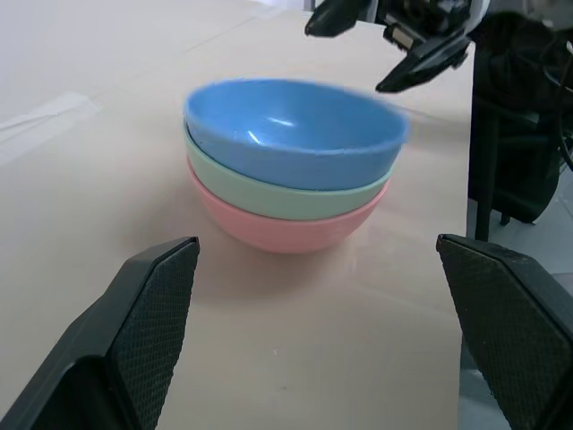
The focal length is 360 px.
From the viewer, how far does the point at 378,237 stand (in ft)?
0.86

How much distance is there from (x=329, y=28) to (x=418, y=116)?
7.00 inches

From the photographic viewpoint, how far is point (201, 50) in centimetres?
49.9

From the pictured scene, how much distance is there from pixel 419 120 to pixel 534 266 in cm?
37.1

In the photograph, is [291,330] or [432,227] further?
[432,227]

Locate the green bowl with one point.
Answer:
(277, 190)

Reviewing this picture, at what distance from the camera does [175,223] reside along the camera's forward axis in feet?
0.82

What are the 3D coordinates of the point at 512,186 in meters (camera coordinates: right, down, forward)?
(0.556, -0.074, 0.863)

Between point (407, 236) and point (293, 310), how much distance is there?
0.11 meters

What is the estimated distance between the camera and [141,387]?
65 mm

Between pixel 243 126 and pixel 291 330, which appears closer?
pixel 291 330

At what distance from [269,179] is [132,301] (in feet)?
0.40

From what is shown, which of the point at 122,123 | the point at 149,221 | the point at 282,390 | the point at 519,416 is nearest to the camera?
the point at 519,416

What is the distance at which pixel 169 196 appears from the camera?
270 mm

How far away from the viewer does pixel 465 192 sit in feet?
1.03

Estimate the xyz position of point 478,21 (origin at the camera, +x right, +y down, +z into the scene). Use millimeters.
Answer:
(151, -154, 275)

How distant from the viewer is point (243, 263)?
23.0 cm

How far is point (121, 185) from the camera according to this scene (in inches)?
10.86

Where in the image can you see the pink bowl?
(286, 227)
